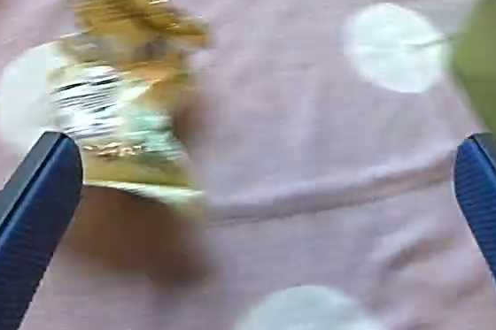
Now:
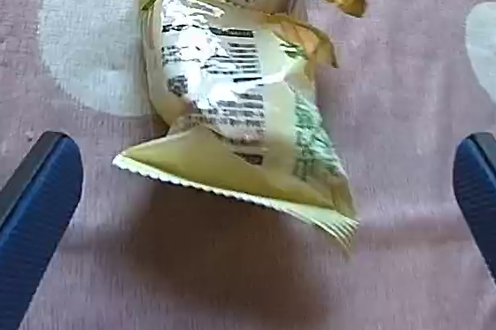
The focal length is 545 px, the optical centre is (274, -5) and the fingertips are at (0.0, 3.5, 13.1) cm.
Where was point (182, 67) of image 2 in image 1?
[69, 110]
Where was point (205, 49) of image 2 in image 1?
[82, 96]
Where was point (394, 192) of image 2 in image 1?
[272, 176]
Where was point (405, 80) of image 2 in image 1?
[281, 88]
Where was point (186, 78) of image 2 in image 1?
[71, 116]
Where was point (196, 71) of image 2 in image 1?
[77, 110]
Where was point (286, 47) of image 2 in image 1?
[138, 81]
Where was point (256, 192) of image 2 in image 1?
[118, 180]
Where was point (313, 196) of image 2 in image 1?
[153, 178]
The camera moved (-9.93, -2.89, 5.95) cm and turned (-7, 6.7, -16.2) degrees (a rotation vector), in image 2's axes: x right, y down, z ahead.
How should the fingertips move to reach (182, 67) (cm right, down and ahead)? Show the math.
In image 1: (69, 110)
Lens distortion: too large to triangulate
Estimated depth: about 16.0 cm
Right of the camera = (x - centre x) * depth / focal length = (182 - 274) * 16.0 / 545 = -2.7 cm
Down from the camera = (y - centre y) * depth / focal length = (67 - (-5)) * 16.0 / 545 = 2.1 cm
Offset = (right, down, depth) - fingertips = (-2.7, 2.1, 16.0) - (0.0, 3.5, 13.1) = (-2.7, -1.4, 2.9) cm
Would closing now pinch that exact spot? no
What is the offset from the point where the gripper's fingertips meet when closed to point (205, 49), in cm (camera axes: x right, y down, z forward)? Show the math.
In image 1: (82, 96)
Lens distortion: too large to triangulate
Estimated depth: about 16.7 cm
Right of the camera = (x - centre x) * depth / focal length = (205 - 274) * 16.7 / 545 = -2.1 cm
Down from the camera = (y - centre y) * depth / focal length = (49 - (-5)) * 16.7 / 545 = 1.7 cm
Offset = (right, down, depth) - fingertips = (-2.1, 1.7, 16.7) - (0.0, 3.5, 13.1) = (-2.1, -1.8, 3.6) cm
Would closing now pinch that exact spot? no
